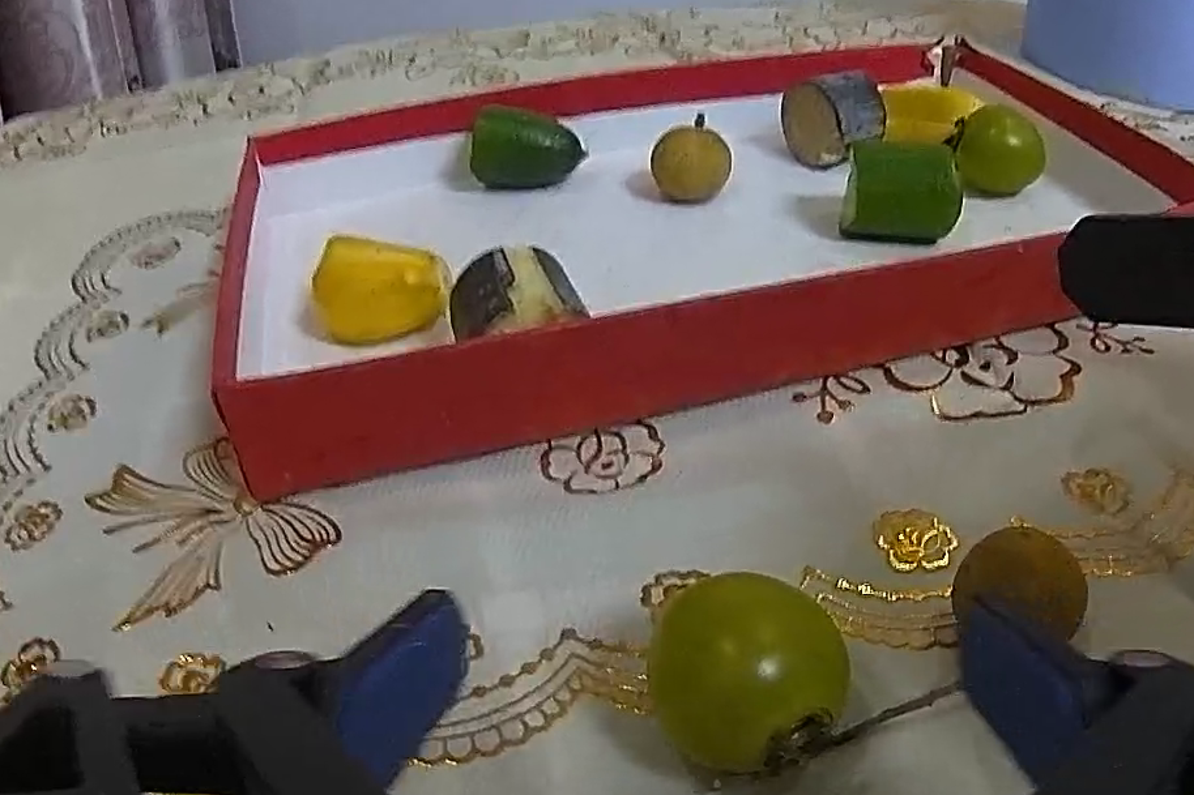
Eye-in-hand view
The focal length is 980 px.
1. If the camera panned left, would the red tray near (311, 414)'s distance from the centre of the view grow?
no
2. If a pan meant to centre the red tray near (311, 414) went the wrong way, which edge of the view would the red tray near (311, 414) drift toward, right or left?
left
